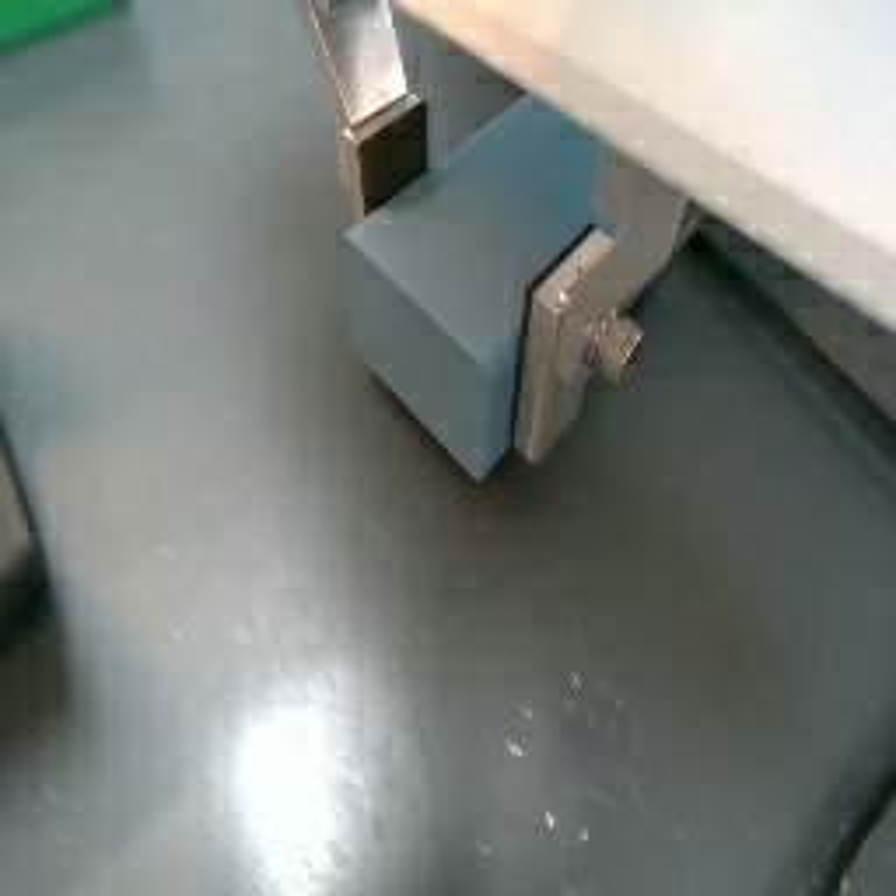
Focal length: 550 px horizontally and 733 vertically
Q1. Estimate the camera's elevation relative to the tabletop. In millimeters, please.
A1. 131 millimeters.

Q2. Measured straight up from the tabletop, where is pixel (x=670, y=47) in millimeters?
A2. 95 millimeters.

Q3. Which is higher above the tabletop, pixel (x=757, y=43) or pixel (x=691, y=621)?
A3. Pixel (x=757, y=43).

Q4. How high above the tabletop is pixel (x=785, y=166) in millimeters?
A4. 93 millimeters.

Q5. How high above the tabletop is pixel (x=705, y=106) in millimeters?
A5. 93 millimeters.

